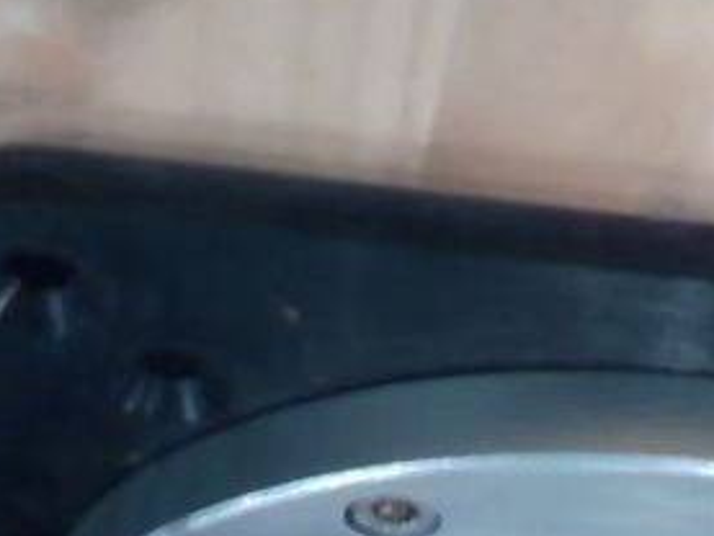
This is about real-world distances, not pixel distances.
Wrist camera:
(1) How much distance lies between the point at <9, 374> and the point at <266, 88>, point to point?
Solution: 0.039 m.
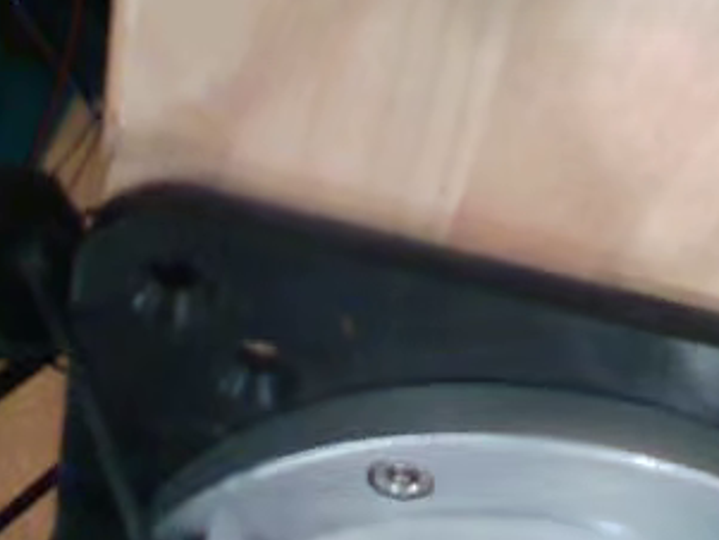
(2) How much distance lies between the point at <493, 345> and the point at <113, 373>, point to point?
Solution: 0.049 m.
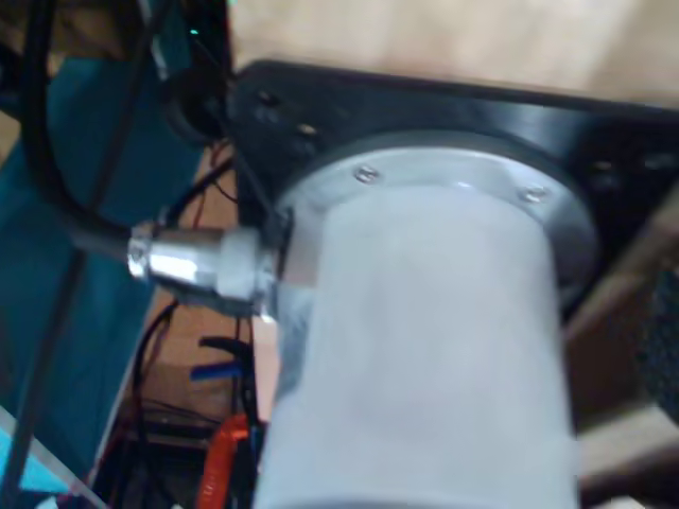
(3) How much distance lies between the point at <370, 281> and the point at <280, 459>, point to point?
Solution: 0.055 m.
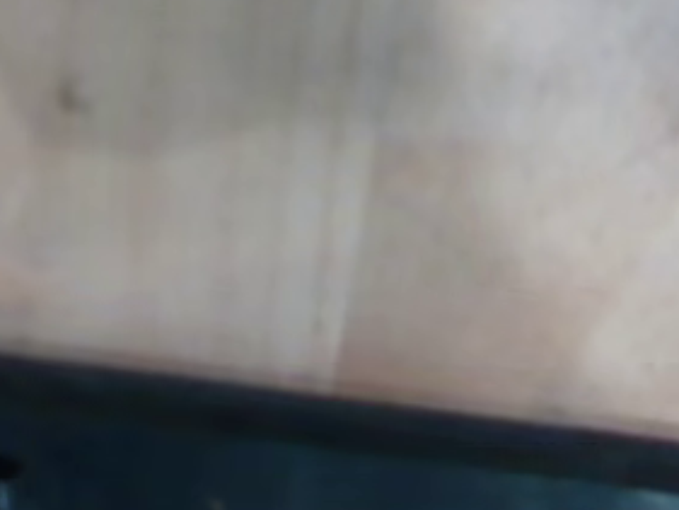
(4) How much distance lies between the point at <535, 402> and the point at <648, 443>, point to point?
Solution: 0.011 m.
